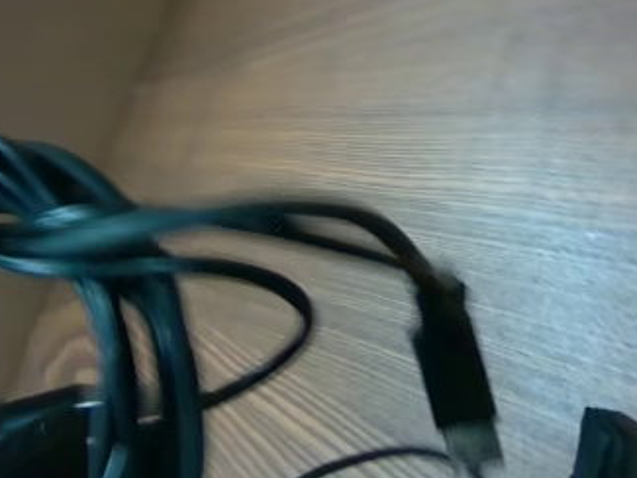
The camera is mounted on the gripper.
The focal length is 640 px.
distance from camera to the spot at x=283, y=328	41 cm
distance from camera to the spot at x=224, y=138	56 cm
distance from camera to the spot at x=632, y=151	26 cm
distance from camera to the spot at x=500, y=198	30 cm
